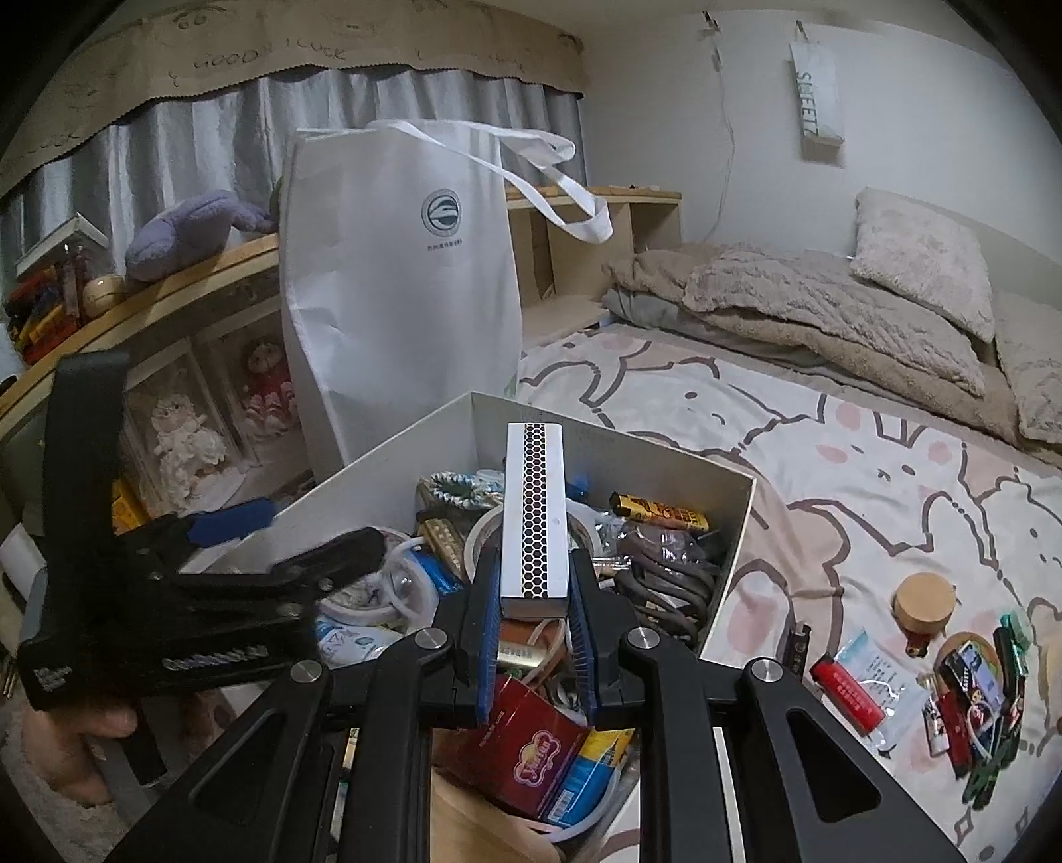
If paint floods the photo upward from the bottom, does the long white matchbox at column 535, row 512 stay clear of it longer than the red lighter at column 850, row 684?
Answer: yes
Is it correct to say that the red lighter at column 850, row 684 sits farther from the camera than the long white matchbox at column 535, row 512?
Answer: yes
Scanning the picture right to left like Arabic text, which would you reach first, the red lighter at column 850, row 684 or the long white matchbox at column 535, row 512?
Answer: the red lighter
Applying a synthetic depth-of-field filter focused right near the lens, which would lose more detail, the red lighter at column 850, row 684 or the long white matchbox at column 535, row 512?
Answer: the red lighter
